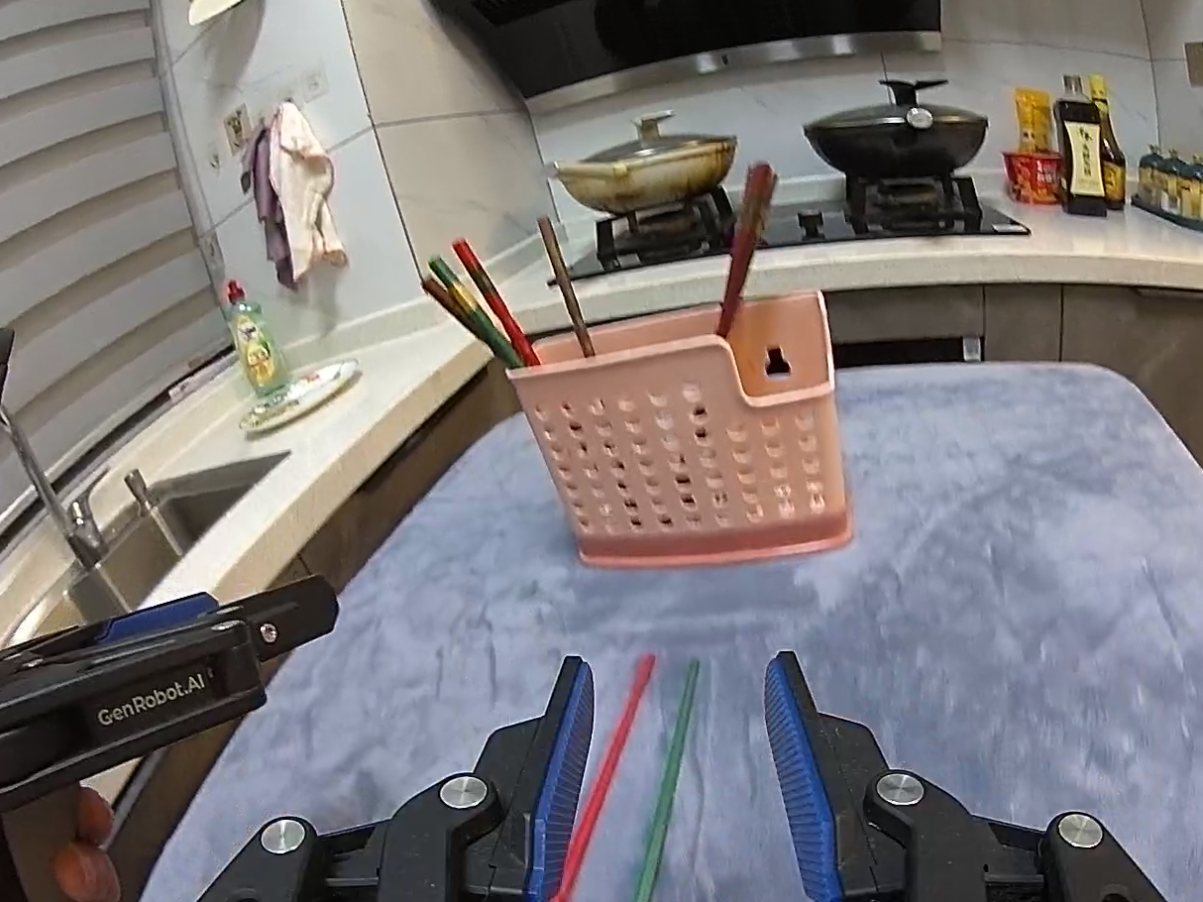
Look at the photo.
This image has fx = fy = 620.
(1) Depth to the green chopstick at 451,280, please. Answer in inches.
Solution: It's roughly 12.3 inches from the lens.
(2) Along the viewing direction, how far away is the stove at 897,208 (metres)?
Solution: 0.879 metres.
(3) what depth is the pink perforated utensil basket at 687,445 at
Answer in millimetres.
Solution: Depth: 343 millimetres.
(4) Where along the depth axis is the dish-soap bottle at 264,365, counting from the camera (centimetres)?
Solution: It's about 87.0 centimetres away.
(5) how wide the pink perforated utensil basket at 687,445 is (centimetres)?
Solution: Just about 17.7 centimetres.
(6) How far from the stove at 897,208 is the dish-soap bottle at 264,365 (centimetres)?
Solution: About 111.4 centimetres, straight-line.
